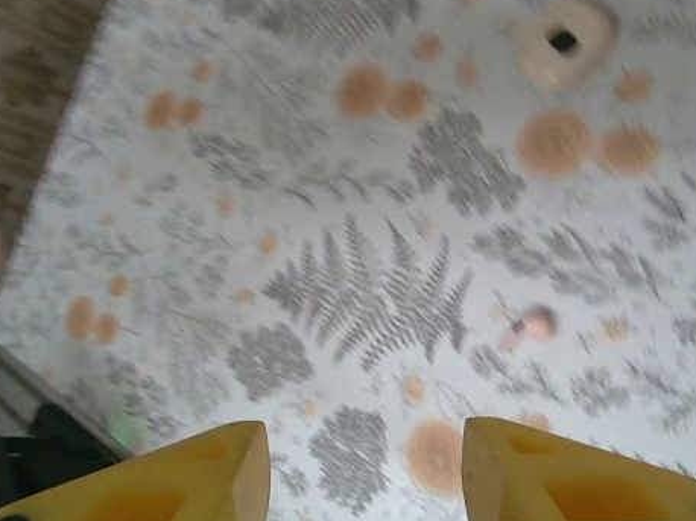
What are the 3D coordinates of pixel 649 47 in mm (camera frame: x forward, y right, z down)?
(323, 171, -120)

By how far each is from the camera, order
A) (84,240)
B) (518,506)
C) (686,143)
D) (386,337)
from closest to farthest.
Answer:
(518,506)
(686,143)
(386,337)
(84,240)

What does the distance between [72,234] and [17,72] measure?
0.699 feet

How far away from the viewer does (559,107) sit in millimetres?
346

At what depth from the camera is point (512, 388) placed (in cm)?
33.4

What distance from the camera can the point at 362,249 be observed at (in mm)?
401

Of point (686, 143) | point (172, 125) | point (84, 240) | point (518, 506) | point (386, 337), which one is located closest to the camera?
point (518, 506)

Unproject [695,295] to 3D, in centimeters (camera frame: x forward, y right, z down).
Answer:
(29.4, 17.4, 1.7)

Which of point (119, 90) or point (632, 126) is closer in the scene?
point (632, 126)

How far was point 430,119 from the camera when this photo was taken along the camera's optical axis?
390mm

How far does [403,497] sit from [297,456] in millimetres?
80

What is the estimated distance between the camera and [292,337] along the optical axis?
0.42m

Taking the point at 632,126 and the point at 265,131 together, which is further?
the point at 265,131

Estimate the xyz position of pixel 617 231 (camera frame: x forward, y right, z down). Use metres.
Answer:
(0.318, 0.146, -0.016)

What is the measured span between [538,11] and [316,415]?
29.7 centimetres

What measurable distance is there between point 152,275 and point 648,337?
379mm

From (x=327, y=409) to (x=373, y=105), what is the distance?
210 mm

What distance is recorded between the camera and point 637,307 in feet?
1.01

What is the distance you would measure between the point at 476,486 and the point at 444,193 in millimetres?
301

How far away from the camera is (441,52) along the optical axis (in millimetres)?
394

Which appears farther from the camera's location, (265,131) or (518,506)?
(265,131)

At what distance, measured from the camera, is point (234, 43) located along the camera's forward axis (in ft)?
1.65

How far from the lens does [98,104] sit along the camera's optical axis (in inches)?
23.40
